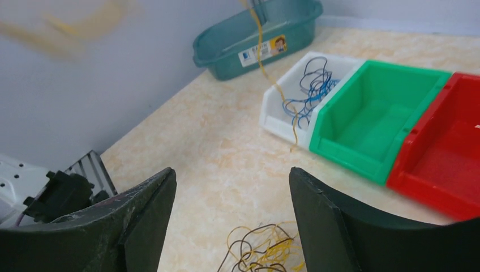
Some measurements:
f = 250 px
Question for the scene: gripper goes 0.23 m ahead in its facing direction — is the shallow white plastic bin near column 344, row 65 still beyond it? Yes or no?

yes

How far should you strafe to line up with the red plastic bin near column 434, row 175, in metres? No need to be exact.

0.27 right

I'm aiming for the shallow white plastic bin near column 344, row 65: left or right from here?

right

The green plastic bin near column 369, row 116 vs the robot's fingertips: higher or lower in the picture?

higher

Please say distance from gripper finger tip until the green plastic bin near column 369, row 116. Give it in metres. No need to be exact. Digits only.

0.37

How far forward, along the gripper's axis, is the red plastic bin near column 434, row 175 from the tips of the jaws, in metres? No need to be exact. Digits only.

0.09

